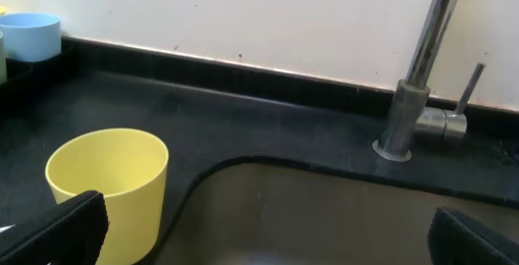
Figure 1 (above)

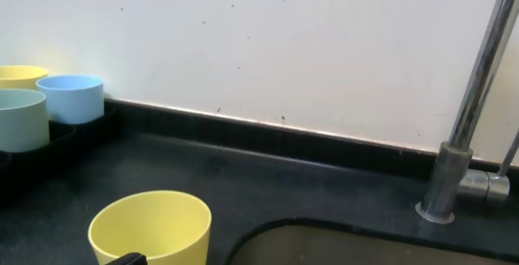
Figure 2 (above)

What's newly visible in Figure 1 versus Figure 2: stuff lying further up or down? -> down
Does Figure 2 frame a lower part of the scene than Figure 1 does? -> no
